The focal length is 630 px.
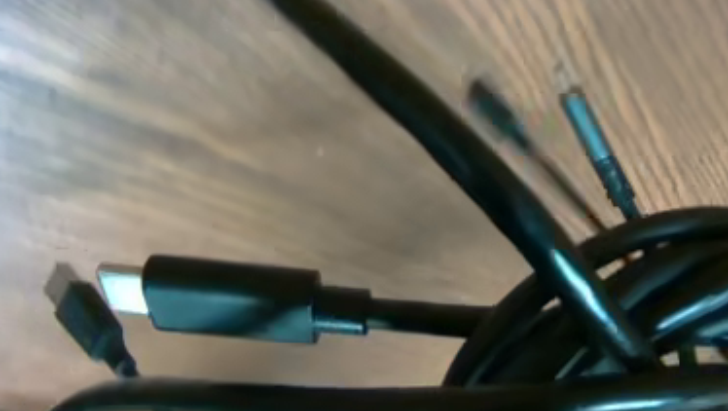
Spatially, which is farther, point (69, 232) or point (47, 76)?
point (69, 232)

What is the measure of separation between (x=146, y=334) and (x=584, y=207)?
0.277 m

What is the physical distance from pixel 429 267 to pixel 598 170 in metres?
0.124

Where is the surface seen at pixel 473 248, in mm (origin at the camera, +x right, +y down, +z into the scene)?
(71, 27, 401)

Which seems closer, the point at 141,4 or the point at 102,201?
the point at 141,4

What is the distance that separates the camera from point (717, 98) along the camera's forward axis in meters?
0.385

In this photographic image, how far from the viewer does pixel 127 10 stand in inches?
9.68

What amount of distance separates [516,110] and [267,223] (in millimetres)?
143

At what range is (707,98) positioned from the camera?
382mm

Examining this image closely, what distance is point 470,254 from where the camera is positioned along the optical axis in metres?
0.404

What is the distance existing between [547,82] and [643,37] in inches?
2.34

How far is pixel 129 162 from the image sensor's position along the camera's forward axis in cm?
28.6

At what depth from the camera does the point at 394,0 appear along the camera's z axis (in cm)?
27.5

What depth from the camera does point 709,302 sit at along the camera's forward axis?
0.085 m

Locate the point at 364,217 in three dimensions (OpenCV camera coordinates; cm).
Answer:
(0.2, 0.7, 35.2)

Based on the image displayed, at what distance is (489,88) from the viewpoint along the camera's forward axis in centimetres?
32.1

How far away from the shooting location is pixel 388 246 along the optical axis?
37.2 cm

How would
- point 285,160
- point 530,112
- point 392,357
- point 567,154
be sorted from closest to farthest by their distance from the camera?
point 285,160, point 530,112, point 567,154, point 392,357

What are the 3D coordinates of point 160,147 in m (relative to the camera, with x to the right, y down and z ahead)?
(-0.084, -0.024, 0.285)

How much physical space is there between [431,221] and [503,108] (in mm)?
79

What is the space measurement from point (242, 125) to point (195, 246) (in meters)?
0.072

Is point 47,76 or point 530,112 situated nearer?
point 47,76

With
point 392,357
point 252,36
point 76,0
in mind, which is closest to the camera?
point 76,0
